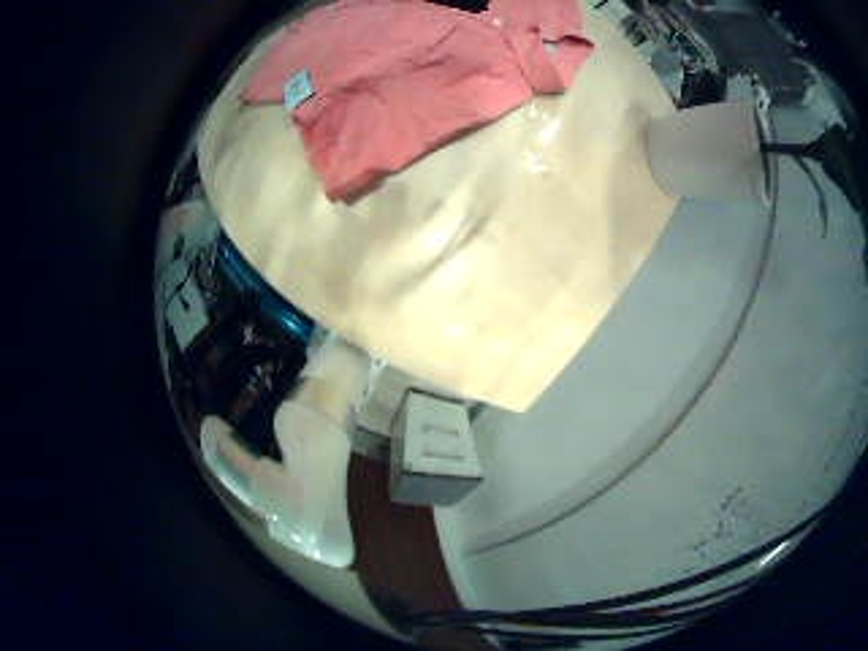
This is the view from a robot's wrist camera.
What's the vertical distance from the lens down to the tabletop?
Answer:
26 cm.
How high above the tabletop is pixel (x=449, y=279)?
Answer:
0 cm.
